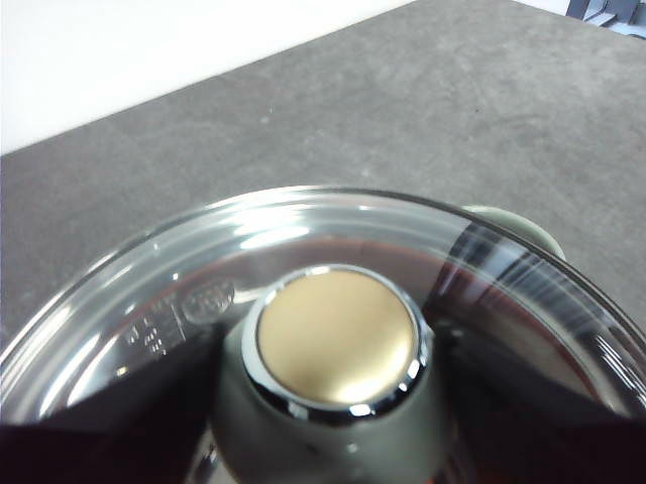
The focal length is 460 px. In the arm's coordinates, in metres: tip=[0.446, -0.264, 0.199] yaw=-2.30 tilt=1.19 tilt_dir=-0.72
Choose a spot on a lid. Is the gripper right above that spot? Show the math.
Lid: at (196, 272)
Spot straight below the gripper: (330, 335)
Offset right in the image ~ -0.065 m
Offset up in the image ~ 0.072 m
Image right, in the arm's axes = (cos(yaw), sin(yaw)) = (cos(-2.30), sin(-2.30)) = (-0.666, -0.746)
Image up, in the arm's axes = (-sin(yaw), cos(yaw)) = (0.746, -0.666)
Move = offset right * image right + offset up * image up = -0.065 * (-0.666, -0.746) + 0.072 * (0.746, -0.666) = (0.097, 0.001) m
Target = tip + move = (0.446, -0.264) + (0.097, 0.001) = (0.543, -0.263) m
Length of the move = sqrt(0.097**2 + 0.001**2) = 0.097 m
Lined up (within 0.02 m)? 0.097 >= 0.02, so no
